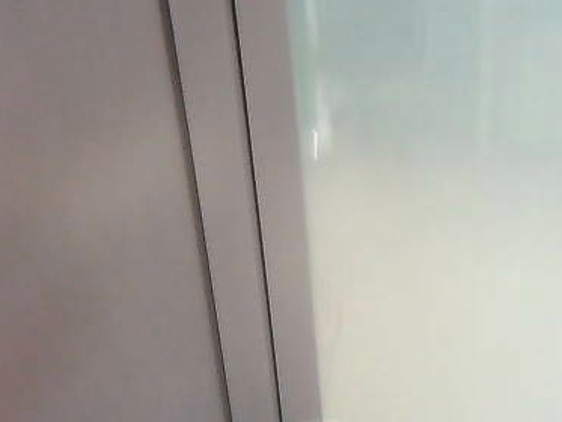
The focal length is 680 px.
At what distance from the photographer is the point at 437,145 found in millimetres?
388

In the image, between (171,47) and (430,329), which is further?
(430,329)

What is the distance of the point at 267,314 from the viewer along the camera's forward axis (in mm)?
379

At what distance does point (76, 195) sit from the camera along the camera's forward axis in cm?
35.2

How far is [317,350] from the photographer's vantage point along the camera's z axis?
1.270 feet

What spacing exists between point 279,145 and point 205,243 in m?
0.069

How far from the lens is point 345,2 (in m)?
0.356

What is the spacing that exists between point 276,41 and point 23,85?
0.118 metres

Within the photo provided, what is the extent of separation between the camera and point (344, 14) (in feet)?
1.177

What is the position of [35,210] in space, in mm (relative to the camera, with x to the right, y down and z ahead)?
(-120, -1, 355)

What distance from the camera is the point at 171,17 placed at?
0.306 m

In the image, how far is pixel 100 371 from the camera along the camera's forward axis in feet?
1.300

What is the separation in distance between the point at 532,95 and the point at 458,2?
0.228ft

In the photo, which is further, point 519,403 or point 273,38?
point 519,403

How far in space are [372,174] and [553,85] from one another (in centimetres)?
11.5

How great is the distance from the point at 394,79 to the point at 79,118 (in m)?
0.163

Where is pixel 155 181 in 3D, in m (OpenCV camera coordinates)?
(-0.061, -0.015, 0.348)

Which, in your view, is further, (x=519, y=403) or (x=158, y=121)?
(x=519, y=403)

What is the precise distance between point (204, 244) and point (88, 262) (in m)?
0.060

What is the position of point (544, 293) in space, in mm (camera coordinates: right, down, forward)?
(169, 53, 427)

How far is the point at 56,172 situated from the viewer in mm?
346
